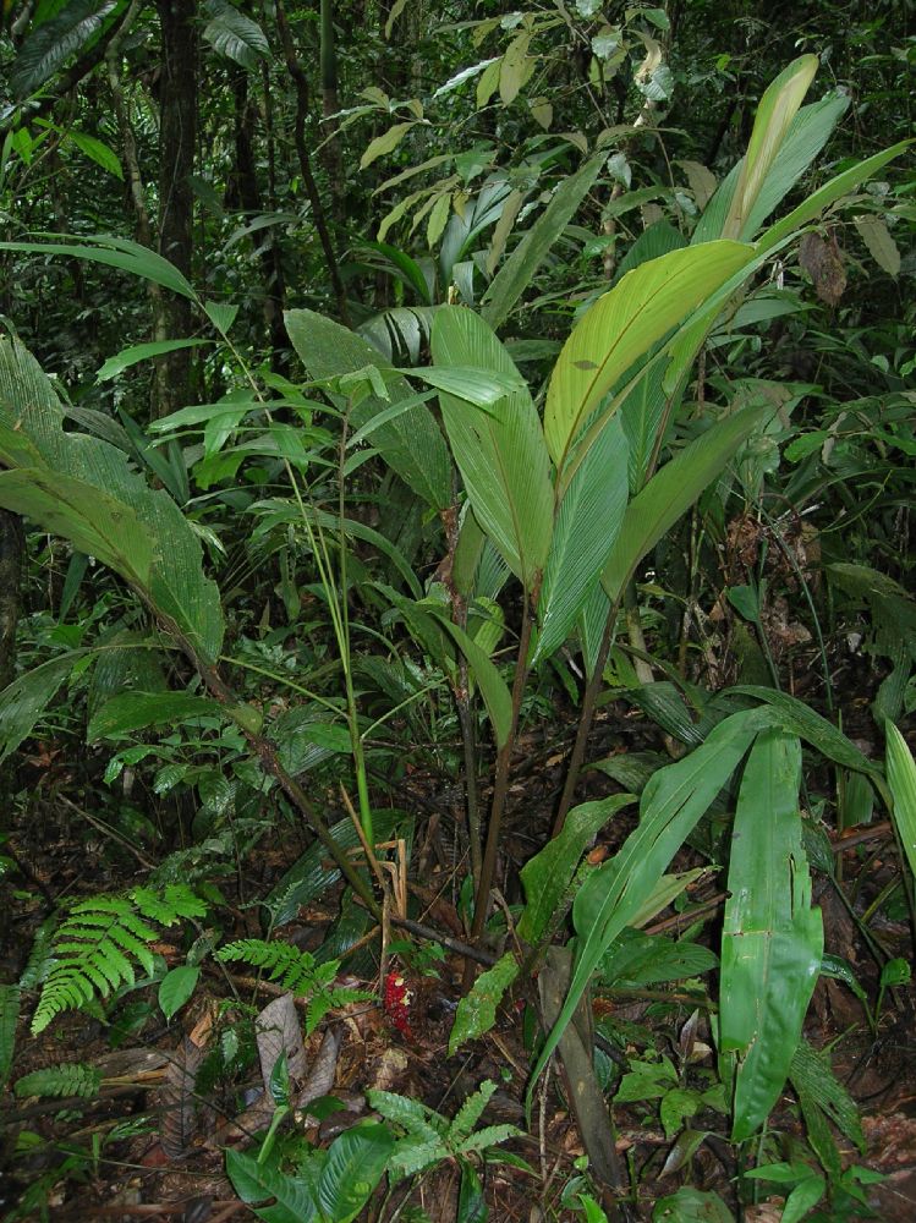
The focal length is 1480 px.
Teleop here, how wide is the fern leaflet near (108,945) so I can set the jaws?
0.12 m
Set the gripper width for the broad green leaf near (767,931): how wide is it?
0.11 m, roughly.
